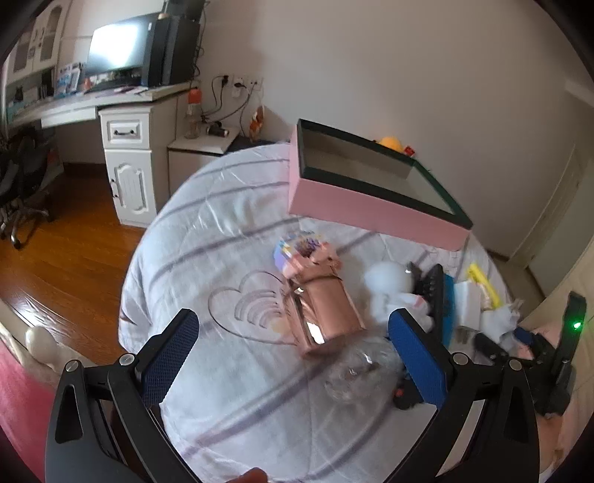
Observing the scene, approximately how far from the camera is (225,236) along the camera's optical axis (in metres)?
0.20

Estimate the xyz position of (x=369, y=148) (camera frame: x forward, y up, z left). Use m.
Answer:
(0.415, 0.193, -0.158)

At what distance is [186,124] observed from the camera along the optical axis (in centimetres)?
96.2

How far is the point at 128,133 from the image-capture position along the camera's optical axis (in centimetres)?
69.8

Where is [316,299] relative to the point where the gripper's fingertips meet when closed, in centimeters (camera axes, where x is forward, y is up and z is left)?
(0.4, 0.2, -1.5)

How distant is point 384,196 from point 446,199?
0.19 metres

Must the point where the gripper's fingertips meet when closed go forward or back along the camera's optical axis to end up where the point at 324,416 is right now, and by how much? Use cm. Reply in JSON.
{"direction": "back", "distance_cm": 2.3}

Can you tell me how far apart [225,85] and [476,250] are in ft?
4.44

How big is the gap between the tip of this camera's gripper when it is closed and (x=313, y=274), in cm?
3.3

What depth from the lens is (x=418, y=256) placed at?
0.25 m

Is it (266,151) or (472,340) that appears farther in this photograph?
(266,151)

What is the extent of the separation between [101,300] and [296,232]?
1.02 meters

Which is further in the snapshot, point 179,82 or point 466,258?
point 179,82

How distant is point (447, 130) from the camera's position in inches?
45.57

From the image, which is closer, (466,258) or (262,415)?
(262,415)

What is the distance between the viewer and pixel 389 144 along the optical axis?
1122 mm

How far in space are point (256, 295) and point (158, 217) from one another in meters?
0.13

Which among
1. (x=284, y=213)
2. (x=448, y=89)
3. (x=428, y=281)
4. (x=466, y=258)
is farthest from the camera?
(x=448, y=89)

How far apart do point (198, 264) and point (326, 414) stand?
0.459 ft

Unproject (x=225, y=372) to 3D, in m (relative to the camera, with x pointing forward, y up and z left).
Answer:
(0.117, -0.076, 0.039)

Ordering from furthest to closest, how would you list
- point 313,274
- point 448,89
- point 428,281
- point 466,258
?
1. point 448,89
2. point 466,258
3. point 428,281
4. point 313,274

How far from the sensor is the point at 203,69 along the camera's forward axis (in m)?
0.95

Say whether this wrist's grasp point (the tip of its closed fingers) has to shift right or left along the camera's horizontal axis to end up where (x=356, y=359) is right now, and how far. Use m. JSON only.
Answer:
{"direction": "right", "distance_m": 0.046}

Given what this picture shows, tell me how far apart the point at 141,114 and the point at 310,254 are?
93.3cm

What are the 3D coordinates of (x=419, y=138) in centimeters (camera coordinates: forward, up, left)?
(122.9, 70.3, -85.1)

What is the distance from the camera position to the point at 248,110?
1150 millimetres

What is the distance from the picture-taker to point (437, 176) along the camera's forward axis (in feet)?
4.62
